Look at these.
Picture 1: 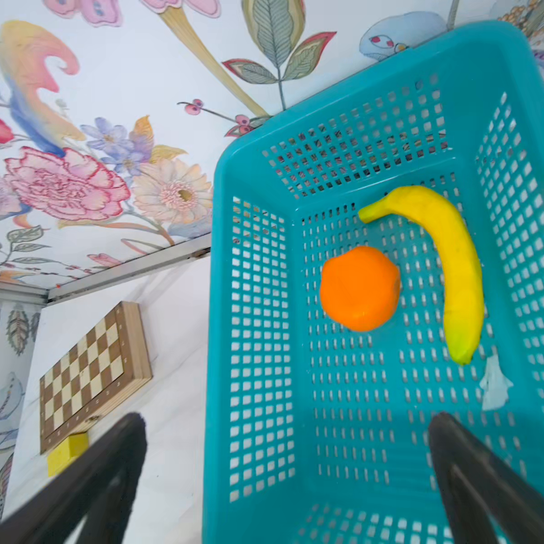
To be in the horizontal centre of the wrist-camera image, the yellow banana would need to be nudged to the left.
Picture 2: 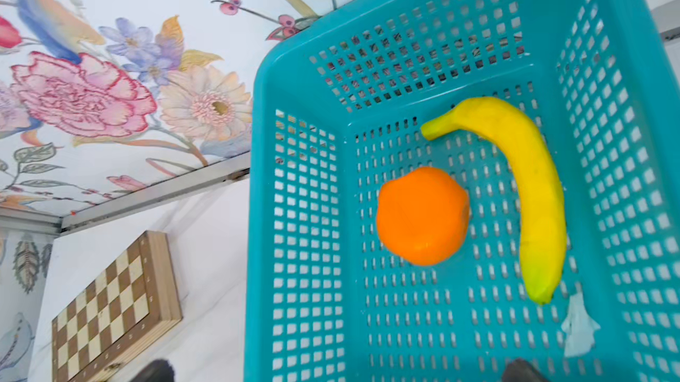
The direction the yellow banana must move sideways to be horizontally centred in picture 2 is left.
